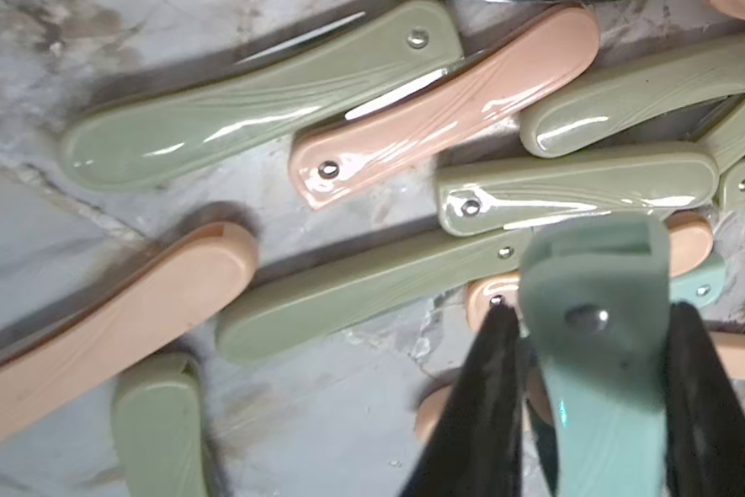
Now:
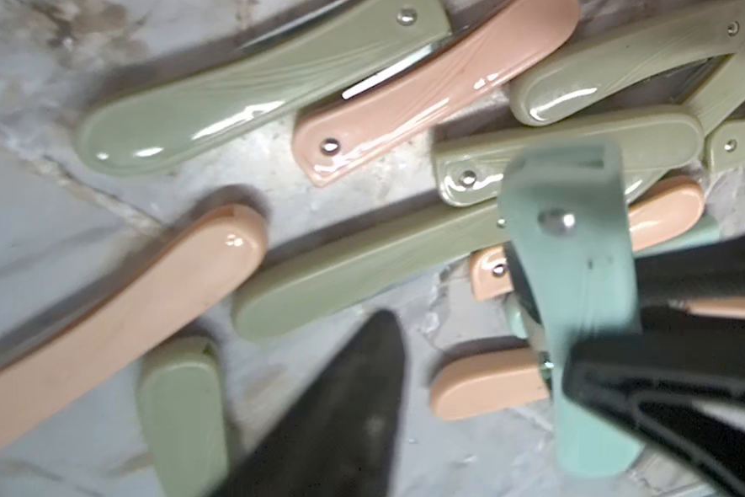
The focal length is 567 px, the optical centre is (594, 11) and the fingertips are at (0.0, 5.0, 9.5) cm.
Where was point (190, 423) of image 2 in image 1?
[166, 440]
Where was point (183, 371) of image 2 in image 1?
[162, 390]
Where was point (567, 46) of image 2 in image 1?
[584, 77]
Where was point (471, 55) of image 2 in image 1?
[484, 81]
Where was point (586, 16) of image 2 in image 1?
[605, 44]
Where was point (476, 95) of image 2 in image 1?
[485, 122]
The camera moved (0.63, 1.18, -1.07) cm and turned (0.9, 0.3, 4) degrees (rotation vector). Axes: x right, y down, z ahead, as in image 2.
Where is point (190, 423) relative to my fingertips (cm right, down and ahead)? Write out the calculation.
Match in image 1: (166, 440)
Lens distortion: small
Without the rotation = (166, 440) rotated by (-0.9, -0.3, -4) degrees = (188, 485)
Shift in y = 485 - 423 = 62 px
Pixels from centre = 485 - 11 = 474 px
Depth = (focal length × move down - pixels from centre × move ahead) / shift = (567 × 1.18 - 474 × (-1.07)) / 62 = (669.06 - (-507.18)) / 62 = 1176.24 / 62 = 19.0 cm
Right of the camera ≈ -13.5 cm
Down from the camera ≈ 12.9 cm
Offset = (right, down, depth) - fingertips = (-13.5, 12.9, 19.0) - (0.0, 5.0, 9.5) = (-13.5, 7.9, 9.5) cm
Between the fingers? no
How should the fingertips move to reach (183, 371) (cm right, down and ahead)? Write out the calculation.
Match in image 1: (162, 390)
Lens distortion: small
Without the rotation = (162, 390) rotated by (-0.9, -0.3, -4) degrees = (181, 434)
Shift in y = 434 - 371 = 63 px
Pixels from centre = 434 - 11 = 423 px
Depth = (focal length × move down - pixels from centre × move ahead) / shift = (567 × 1.18 - 423 × (-1.07)) / 63 = (669.06 - (-452.61)) / 63 = 1121.67 / 63 = 17.8 cm
Right of the camera ≈ -12.9 cm
Down from the camera ≈ 10.5 cm
Offset = (right, down, depth) - fingertips = (-12.9, 10.5, 17.8) - (0.0, 5.0, 9.5) = (-12.9, 5.5, 8.3) cm
Between the fingers? no
